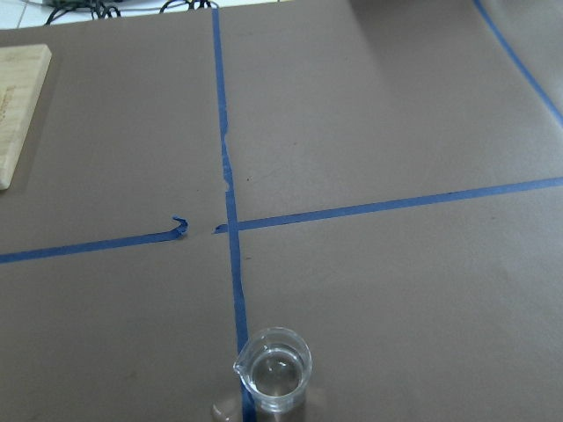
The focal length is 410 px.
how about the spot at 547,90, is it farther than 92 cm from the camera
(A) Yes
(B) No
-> B
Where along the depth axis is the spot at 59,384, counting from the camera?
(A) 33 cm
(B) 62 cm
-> A
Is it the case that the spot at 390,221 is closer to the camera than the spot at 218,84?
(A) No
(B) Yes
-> B
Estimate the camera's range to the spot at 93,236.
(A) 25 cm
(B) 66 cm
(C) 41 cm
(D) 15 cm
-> C
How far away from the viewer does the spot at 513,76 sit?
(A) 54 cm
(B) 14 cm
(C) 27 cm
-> A
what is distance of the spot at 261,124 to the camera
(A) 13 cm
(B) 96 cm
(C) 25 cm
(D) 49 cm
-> D
